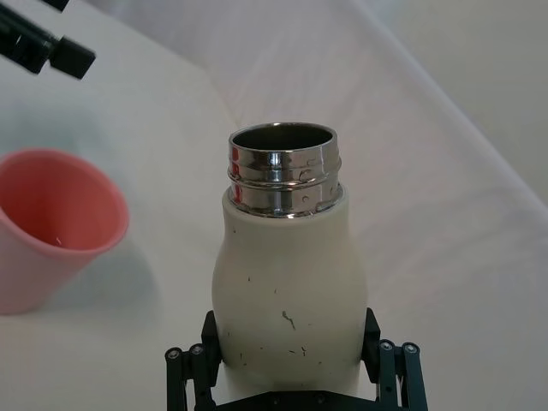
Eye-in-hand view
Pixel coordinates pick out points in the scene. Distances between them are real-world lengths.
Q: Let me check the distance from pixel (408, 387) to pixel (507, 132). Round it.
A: 51 centimeters
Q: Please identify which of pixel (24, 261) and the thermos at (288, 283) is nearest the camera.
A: The thermos at (288, 283)
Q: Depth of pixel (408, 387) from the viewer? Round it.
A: 13 centimeters
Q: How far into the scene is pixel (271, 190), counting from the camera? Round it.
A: 11 centimeters
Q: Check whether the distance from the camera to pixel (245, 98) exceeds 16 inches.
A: Yes
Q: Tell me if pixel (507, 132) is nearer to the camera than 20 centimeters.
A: No
